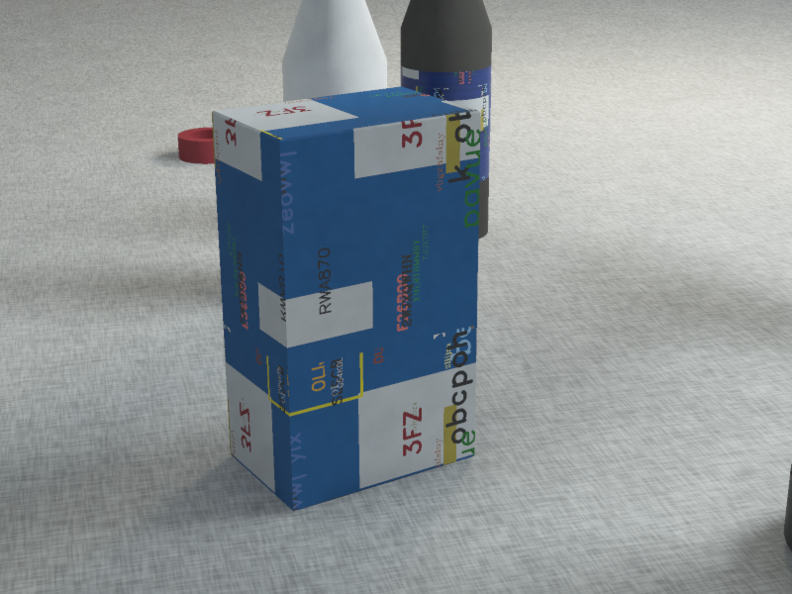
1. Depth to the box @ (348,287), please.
52.5 centimeters
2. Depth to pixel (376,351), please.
54.2 centimeters
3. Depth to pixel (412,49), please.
84.2 centimeters
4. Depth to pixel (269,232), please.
51.1 centimeters
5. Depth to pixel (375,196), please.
51.9 centimeters
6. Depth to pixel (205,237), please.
89.4 centimeters
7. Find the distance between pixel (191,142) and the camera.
107.3 centimeters
